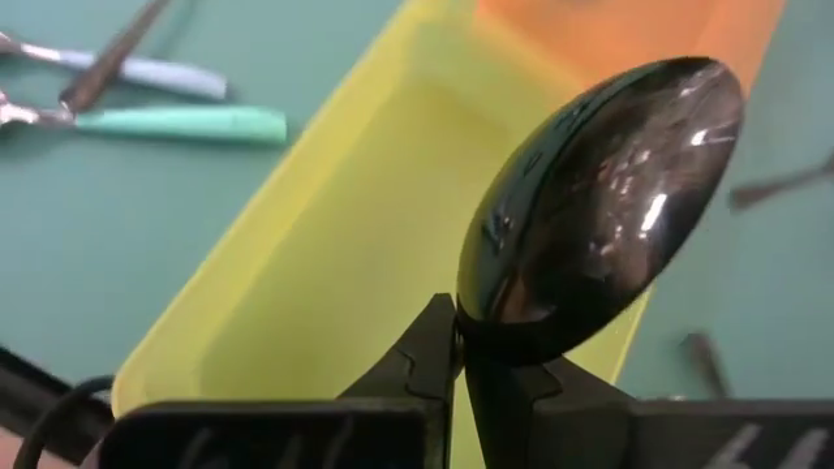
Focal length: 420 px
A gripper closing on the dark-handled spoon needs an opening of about 1.3 in.
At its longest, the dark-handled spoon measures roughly 2.5 in.
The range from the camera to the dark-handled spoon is 2.5 in.
